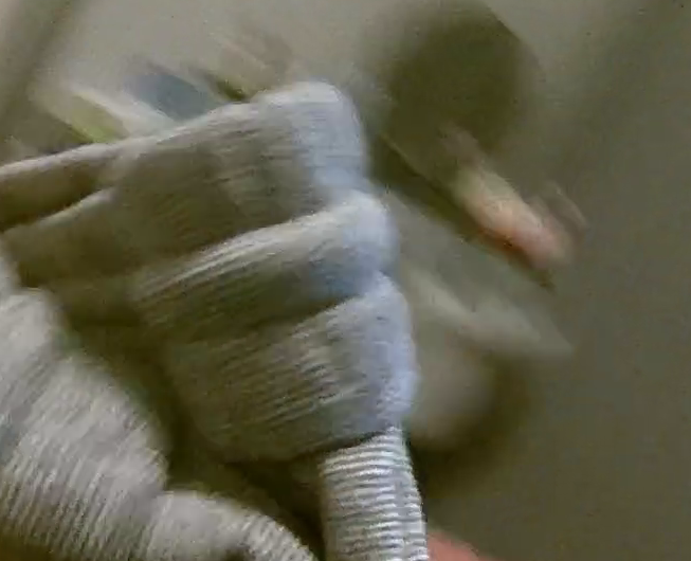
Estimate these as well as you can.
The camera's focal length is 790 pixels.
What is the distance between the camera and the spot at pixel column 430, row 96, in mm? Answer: Around 1854 millimeters.
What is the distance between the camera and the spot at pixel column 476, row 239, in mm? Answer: Around 1678 millimeters.
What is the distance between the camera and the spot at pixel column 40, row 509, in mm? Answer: Around 88 millimeters.
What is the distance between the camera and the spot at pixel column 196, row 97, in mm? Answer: Around 1586 millimeters.
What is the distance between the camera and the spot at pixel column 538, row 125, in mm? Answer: Around 1996 millimeters.
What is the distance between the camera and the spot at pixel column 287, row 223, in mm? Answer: Around 101 millimeters.
